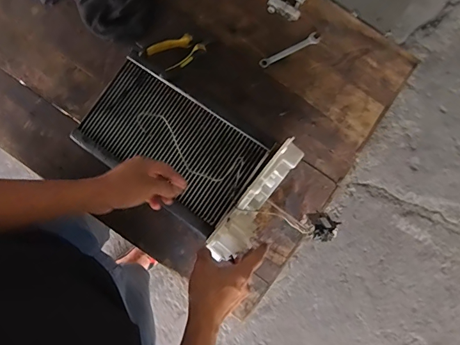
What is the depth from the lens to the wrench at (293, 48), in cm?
76.3
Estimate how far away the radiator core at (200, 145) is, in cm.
65.8
